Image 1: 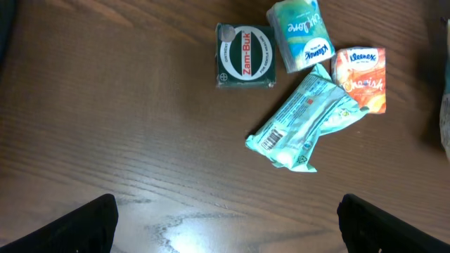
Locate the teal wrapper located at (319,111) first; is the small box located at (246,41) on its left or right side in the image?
Left.

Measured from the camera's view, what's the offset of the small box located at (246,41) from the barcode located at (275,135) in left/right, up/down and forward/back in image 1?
32 millimetres left / 98 millimetres up / 7 millimetres back.

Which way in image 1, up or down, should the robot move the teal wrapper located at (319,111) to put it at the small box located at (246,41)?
Up.

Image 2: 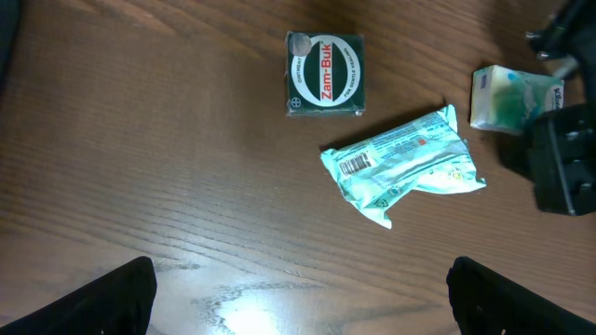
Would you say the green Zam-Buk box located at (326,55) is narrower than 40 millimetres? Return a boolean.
False

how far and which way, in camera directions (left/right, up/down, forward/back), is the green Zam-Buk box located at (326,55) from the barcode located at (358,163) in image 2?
27 millimetres left / 85 millimetres up / 6 millimetres back.

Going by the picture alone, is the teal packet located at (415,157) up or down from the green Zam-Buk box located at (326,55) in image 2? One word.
Down.

